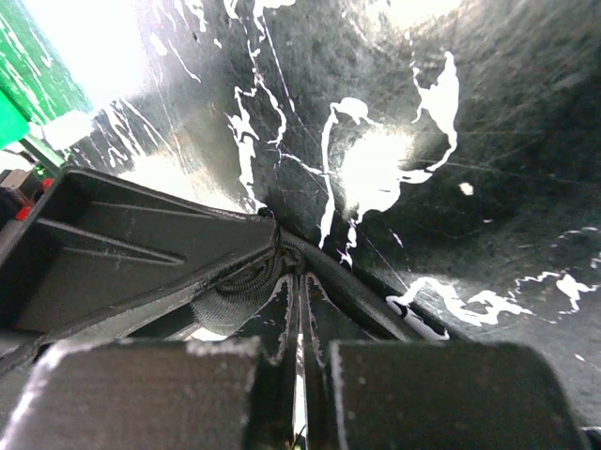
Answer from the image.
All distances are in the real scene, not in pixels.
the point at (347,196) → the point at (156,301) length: 6.9 cm
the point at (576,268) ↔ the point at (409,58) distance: 5.0 cm
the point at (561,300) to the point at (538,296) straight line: 0.4 cm
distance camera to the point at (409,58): 6.2 cm
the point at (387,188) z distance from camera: 8.8 cm
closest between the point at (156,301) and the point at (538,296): the point at (538,296)
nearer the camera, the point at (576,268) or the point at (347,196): the point at (576,268)
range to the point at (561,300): 7.6 cm
